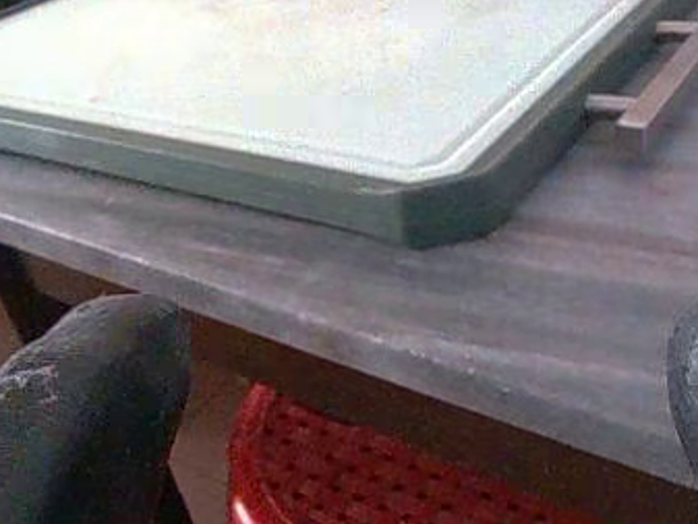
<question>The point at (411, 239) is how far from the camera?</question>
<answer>Approximately 277 mm.</answer>
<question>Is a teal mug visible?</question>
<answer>No.</answer>
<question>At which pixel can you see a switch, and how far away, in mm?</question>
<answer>I don't see the switch anywhere in the frame.</answer>
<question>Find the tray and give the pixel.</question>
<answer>(274, 69)</answer>
